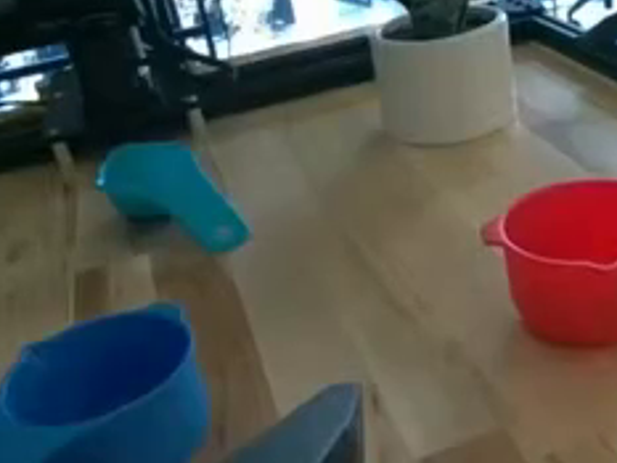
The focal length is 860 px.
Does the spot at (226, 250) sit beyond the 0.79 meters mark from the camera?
no
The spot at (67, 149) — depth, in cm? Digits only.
72.1
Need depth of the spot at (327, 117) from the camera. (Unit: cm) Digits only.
69.8
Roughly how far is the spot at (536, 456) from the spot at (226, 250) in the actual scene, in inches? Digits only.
10.2
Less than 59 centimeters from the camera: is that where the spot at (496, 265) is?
yes
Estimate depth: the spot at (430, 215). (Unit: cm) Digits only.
50.8
